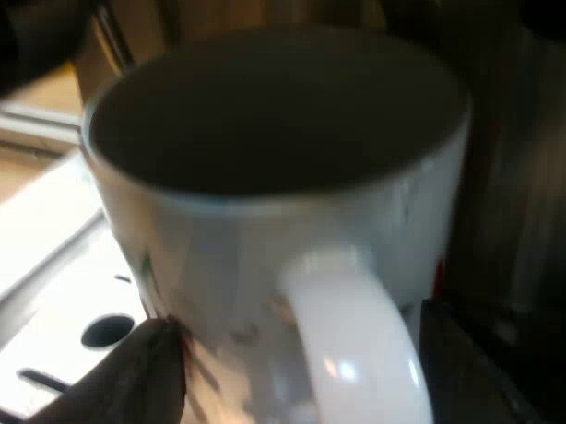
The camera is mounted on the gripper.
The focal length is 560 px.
> the camera and the handle at column 355, row 344 more than 39 mm apart?
(A) No (B) Yes
(B) Yes
> In this picture, how far from the camera is pixel column 85, row 81?
(A) 206 mm (B) 51 mm (C) 102 mm
(A) 206 mm
> need distance pixel column 53, row 303 to the handle at column 355, row 344
(A) 159 mm (B) 303 mm (C) 578 mm
(A) 159 mm
> Quick one: depth of pixel column 248, row 238?
(A) 54 mm (B) 99 mm (C) 29 mm (D) 16 mm
(B) 99 mm
> Can you tell how far pixel column 377, row 267 is from the camera?
(A) 109 mm (B) 59 mm
(A) 109 mm
> Of pixel column 43, row 162 and pixel column 483, row 119, which one is farther from the camera?
(A) pixel column 43, row 162 (B) pixel column 483, row 119
(A) pixel column 43, row 162
> What is the depth value of pixel column 99, row 284?
(A) 113 mm (B) 220 mm (C) 427 mm (D) 58 mm
(B) 220 mm
